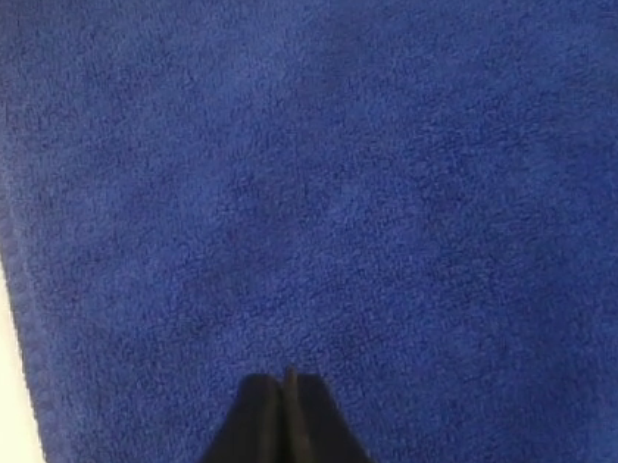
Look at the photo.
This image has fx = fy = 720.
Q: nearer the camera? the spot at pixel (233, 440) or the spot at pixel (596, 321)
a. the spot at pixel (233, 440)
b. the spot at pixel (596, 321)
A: a
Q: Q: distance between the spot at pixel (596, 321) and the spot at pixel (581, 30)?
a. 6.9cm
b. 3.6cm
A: a
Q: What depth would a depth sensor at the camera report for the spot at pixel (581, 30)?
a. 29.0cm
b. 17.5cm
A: b
